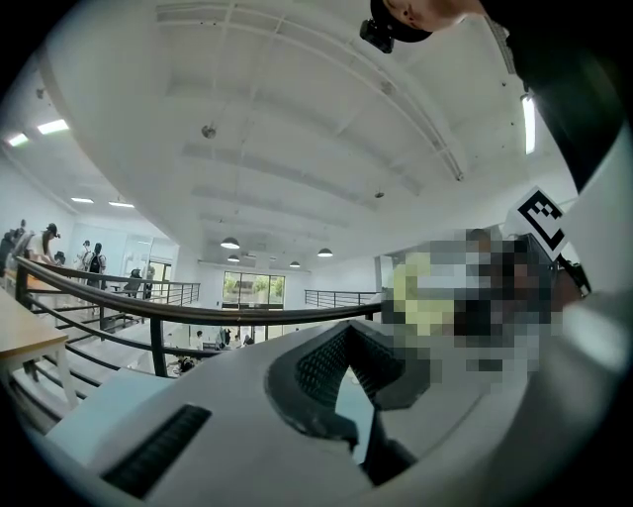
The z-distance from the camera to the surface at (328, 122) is 80 in.
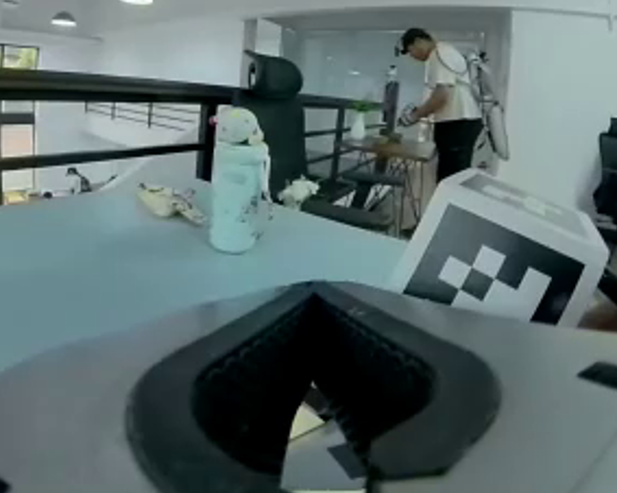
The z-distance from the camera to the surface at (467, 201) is 5 in.
